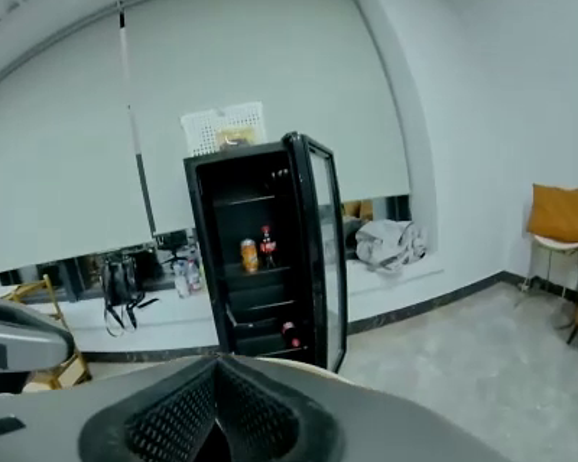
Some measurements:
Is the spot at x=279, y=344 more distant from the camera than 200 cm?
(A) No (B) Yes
A
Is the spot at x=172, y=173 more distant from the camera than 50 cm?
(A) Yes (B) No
A
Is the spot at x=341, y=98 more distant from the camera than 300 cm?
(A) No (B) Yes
A
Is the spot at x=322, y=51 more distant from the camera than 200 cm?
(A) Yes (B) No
B
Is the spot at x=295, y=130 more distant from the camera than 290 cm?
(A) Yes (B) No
B
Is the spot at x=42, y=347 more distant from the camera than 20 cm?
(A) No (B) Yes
A
